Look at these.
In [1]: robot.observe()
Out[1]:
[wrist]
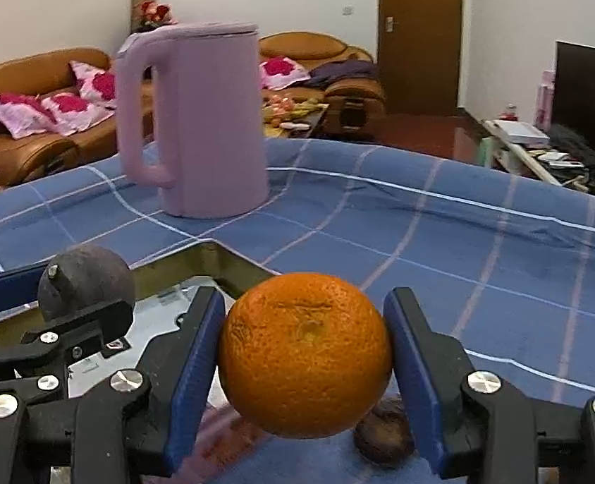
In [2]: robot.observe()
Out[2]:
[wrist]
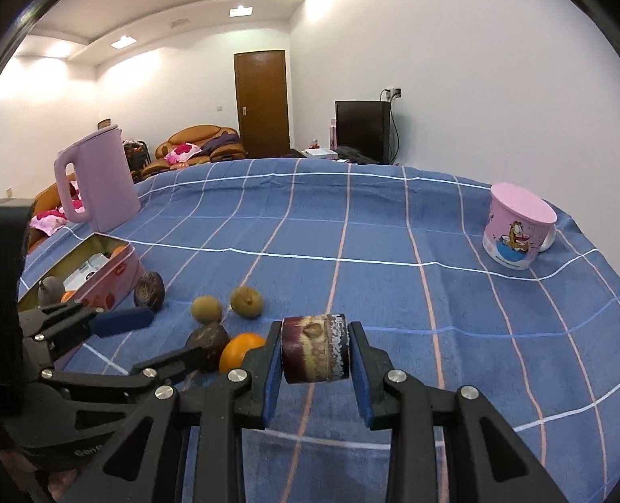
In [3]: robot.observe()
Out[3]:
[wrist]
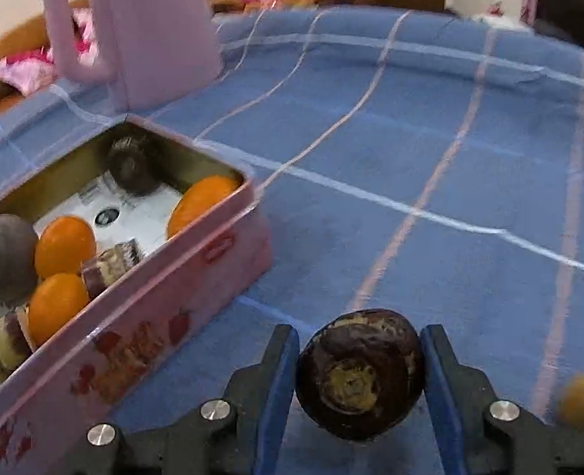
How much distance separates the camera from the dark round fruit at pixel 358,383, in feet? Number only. 0.3
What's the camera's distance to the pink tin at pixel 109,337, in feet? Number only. 0.4
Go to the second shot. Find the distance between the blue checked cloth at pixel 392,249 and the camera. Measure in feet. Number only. 0.9
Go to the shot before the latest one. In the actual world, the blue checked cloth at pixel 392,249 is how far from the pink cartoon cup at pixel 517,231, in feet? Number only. 0.5
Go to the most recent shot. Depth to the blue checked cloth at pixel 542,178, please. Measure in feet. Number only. 0.7
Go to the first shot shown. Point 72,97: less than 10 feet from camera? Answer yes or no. yes
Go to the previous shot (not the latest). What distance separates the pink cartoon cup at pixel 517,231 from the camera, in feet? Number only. 0.7
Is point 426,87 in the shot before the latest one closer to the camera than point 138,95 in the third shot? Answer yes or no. no
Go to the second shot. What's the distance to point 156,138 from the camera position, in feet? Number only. 10.9
